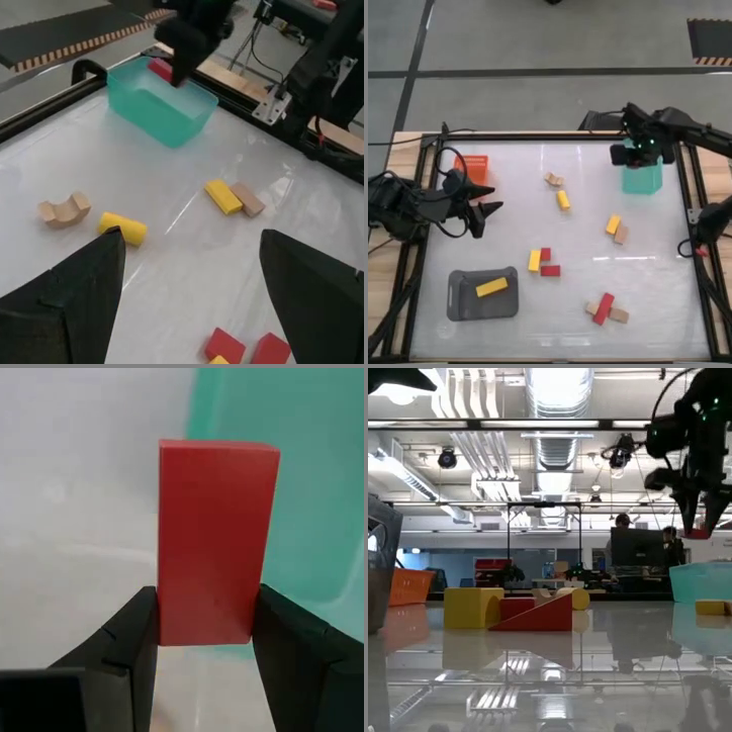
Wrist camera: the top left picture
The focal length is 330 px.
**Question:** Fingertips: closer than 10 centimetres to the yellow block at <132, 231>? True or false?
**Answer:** false

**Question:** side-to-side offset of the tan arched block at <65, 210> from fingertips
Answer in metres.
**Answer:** 0.141 left

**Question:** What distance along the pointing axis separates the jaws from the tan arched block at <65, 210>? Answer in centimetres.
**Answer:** 29.4

